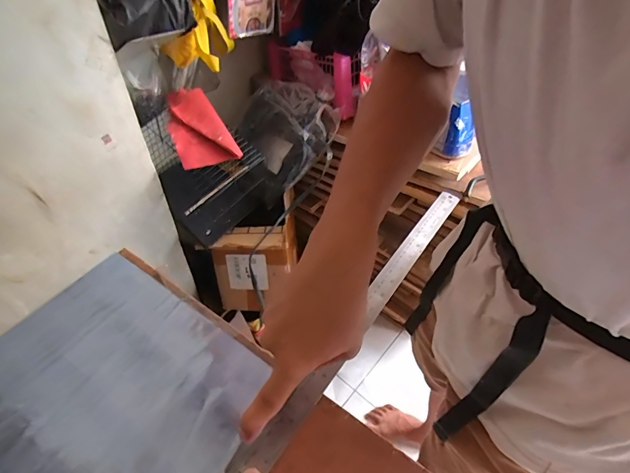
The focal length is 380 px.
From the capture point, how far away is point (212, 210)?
832mm

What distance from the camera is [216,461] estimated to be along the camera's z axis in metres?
0.310

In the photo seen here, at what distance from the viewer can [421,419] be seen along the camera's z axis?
3.816ft

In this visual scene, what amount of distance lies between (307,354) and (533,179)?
19.9 centimetres

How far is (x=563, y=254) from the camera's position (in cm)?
28.7

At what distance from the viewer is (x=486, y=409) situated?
46.9 cm

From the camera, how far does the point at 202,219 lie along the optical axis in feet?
2.734

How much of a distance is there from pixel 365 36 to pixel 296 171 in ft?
0.955

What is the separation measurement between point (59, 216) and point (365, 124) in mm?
525

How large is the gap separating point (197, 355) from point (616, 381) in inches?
14.70

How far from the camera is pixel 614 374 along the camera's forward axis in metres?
0.343

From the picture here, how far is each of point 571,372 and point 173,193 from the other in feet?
2.732

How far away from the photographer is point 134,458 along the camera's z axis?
0.302 meters

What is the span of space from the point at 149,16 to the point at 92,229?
36.9 centimetres

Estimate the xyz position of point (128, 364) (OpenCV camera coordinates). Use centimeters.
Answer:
(-18.8, 12.9, 36.1)

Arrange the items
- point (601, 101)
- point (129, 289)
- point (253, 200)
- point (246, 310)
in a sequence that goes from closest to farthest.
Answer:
point (601, 101), point (129, 289), point (253, 200), point (246, 310)

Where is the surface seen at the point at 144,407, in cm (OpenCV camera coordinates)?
(-15.8, 15.7, 33.2)

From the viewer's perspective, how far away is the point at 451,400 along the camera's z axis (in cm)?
54.7

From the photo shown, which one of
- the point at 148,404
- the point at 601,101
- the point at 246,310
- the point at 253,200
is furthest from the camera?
the point at 246,310

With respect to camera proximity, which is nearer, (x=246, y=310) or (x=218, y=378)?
(x=218, y=378)

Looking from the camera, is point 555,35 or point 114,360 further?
point 114,360

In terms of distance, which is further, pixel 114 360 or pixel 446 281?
pixel 446 281

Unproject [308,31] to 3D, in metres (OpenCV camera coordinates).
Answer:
(-0.021, -0.497, 0.914)
